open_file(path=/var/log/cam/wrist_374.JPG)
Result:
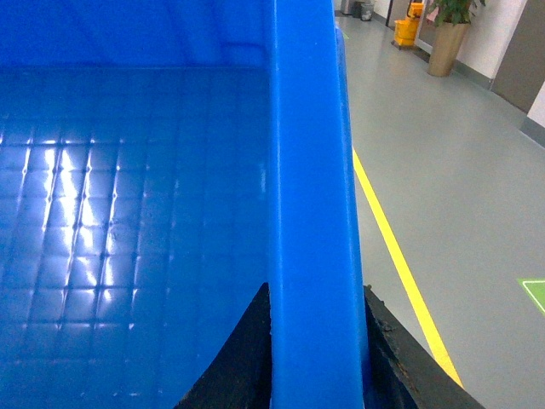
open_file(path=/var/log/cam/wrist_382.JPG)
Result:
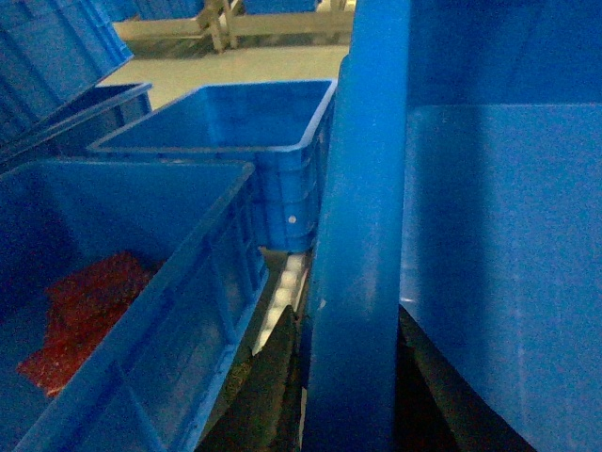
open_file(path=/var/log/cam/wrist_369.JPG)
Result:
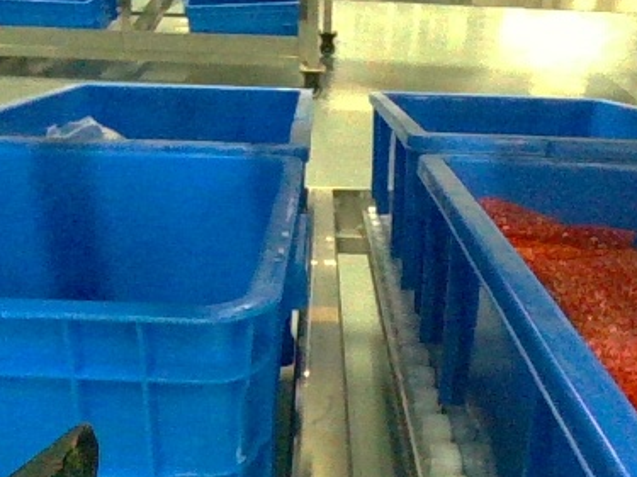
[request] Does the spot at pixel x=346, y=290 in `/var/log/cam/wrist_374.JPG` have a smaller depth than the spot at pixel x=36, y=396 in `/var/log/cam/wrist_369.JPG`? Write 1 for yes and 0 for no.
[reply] 1
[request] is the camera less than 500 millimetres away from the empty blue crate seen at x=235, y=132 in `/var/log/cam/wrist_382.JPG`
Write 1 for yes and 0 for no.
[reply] 0
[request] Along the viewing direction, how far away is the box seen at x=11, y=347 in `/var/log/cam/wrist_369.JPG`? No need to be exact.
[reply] 265 millimetres
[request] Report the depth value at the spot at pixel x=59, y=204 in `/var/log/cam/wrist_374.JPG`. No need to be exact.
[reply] 243 millimetres
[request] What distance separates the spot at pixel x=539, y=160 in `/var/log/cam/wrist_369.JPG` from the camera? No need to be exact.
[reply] 608 millimetres
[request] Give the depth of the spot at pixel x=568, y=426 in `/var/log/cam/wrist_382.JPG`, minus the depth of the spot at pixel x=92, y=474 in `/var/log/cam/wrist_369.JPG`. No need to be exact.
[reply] 107 millimetres
